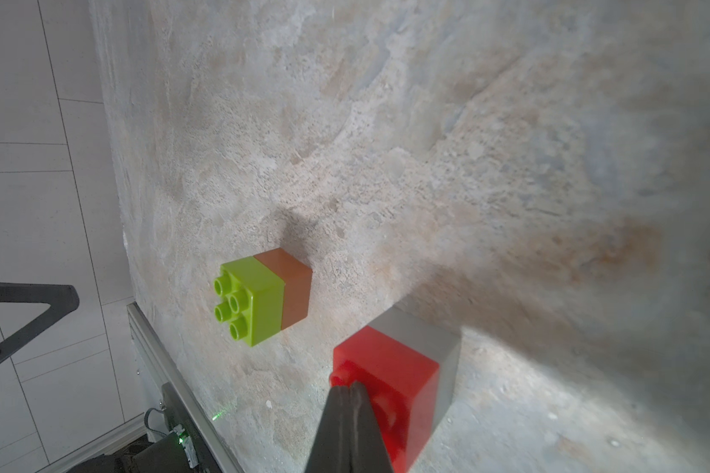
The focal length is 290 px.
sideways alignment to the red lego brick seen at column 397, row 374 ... right: 0.015 m
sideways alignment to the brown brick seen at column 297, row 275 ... left: 0.027 m
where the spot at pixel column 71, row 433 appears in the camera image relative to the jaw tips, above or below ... below
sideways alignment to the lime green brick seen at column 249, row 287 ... left: 0.048 m
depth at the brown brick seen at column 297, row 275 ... 0.156 m
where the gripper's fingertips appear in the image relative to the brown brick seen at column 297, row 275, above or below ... below
